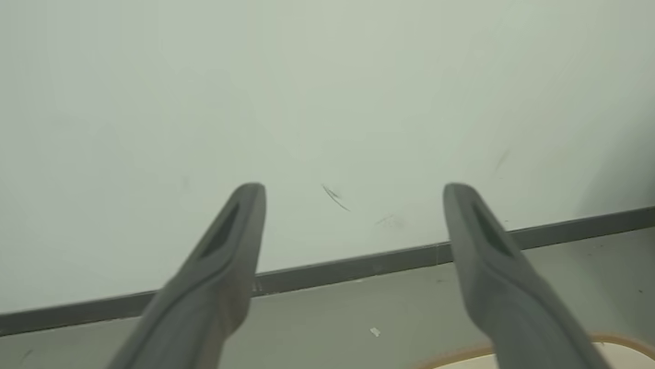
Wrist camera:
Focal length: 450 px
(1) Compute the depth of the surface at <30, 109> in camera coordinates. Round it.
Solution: 57 cm
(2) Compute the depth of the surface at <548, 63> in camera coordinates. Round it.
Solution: 58 cm
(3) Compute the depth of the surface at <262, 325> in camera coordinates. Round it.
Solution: 72 cm
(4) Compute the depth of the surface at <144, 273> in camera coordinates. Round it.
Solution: 74 cm
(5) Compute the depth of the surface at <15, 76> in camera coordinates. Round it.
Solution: 55 cm
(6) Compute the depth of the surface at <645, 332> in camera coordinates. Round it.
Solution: 62 cm
